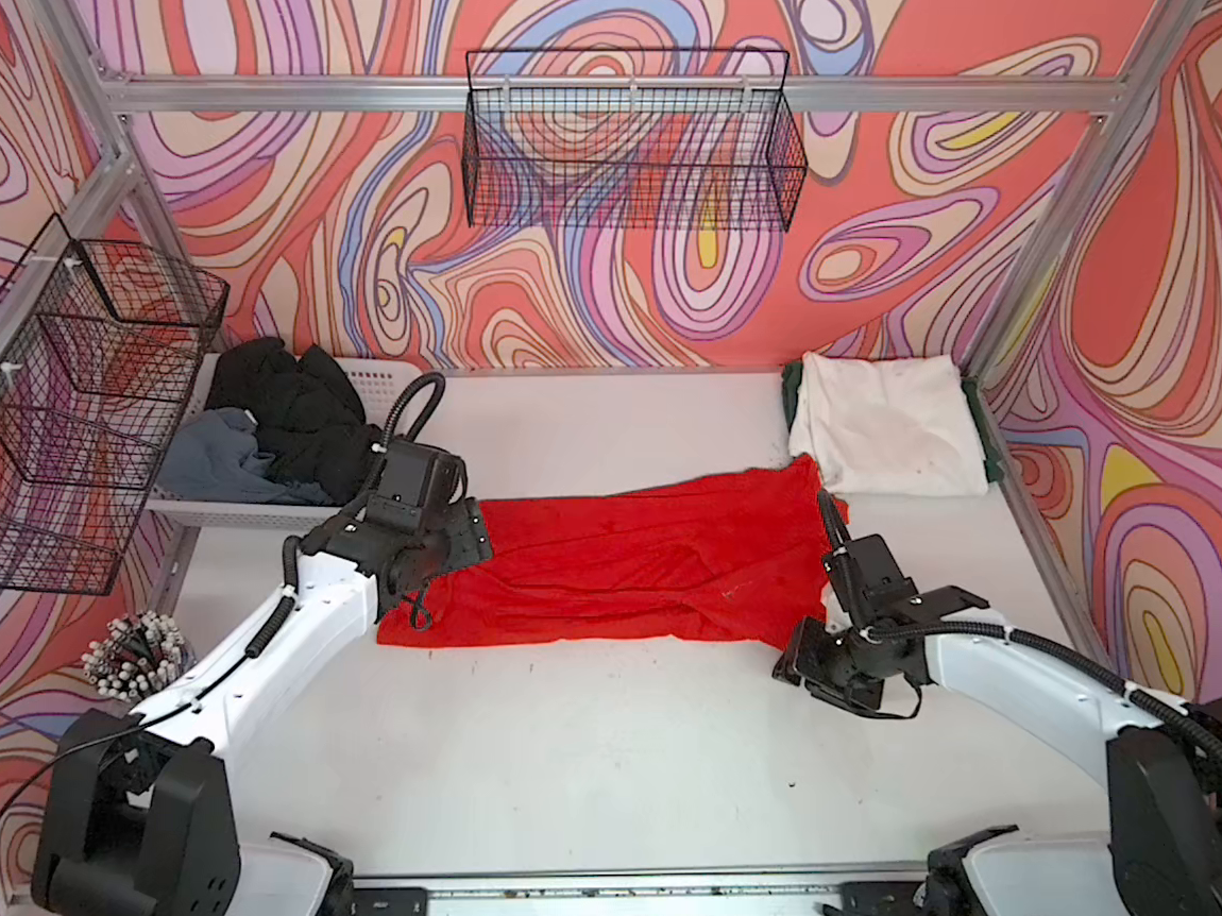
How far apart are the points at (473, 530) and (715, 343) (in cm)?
61.1
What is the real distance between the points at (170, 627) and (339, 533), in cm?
28.1
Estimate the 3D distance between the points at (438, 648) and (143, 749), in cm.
50.7
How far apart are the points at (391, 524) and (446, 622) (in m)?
0.325
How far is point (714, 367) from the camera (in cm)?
127.8
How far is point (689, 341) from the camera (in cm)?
125.4
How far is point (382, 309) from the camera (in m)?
1.202
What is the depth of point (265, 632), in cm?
50.0
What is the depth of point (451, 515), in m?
0.786
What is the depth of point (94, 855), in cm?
42.9
